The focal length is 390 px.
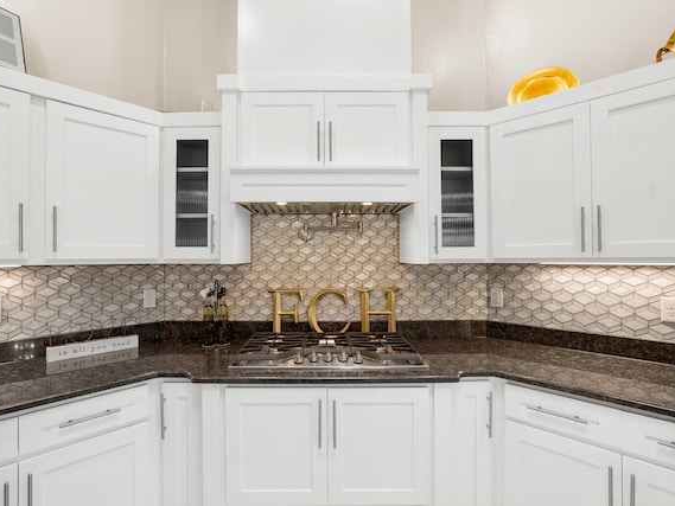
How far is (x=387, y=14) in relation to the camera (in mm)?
2025

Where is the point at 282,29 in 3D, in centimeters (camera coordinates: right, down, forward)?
(-29, -117, 202)

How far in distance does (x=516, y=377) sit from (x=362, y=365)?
66 cm

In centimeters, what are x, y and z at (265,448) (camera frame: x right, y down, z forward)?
(-32, 85, 169)

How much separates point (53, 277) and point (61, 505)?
1.08 metres

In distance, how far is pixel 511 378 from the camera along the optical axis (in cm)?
170

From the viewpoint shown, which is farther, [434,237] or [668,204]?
[434,237]

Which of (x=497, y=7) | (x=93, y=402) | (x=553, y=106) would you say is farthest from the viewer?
(x=497, y=7)

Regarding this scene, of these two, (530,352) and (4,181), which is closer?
(4,181)

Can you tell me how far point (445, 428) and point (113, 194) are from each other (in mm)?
1906

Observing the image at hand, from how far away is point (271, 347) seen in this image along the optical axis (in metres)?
2.00

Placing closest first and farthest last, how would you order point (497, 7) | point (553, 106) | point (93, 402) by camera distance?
1. point (93, 402)
2. point (553, 106)
3. point (497, 7)

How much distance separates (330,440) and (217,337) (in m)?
0.93

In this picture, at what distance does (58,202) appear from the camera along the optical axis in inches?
66.7

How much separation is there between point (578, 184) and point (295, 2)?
165 centimetres

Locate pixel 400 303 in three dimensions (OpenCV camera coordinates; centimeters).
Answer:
(39, 32, 244)

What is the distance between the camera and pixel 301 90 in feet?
6.42

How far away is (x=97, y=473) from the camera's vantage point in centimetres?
153

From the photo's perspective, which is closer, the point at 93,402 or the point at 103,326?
the point at 93,402

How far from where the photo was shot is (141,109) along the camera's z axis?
1.99m

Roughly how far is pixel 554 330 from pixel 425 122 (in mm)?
1350

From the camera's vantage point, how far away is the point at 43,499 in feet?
4.57

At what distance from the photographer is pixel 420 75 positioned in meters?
1.95
